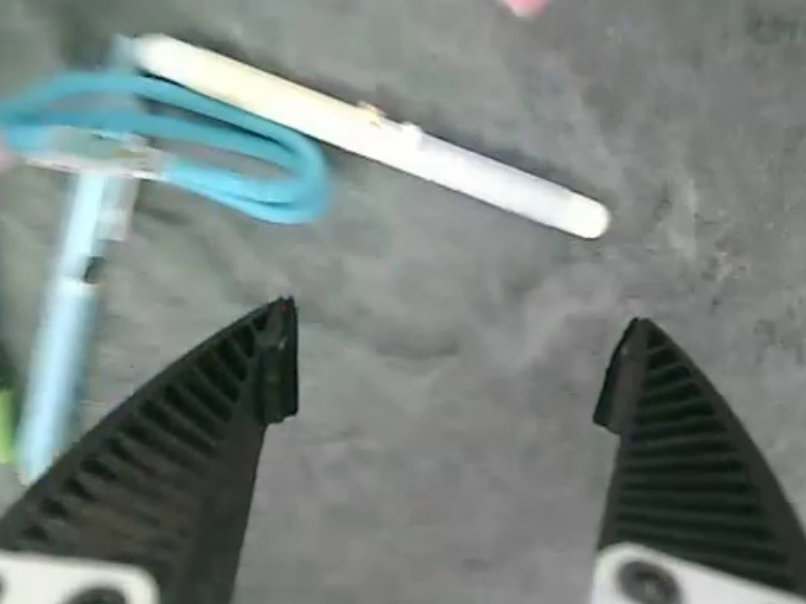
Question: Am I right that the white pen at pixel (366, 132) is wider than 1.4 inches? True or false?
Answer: false

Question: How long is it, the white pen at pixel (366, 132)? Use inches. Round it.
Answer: 6

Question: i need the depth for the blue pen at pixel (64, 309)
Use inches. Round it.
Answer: 9

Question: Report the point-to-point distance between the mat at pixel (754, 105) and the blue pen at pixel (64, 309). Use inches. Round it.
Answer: 8

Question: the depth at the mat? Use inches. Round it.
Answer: 9

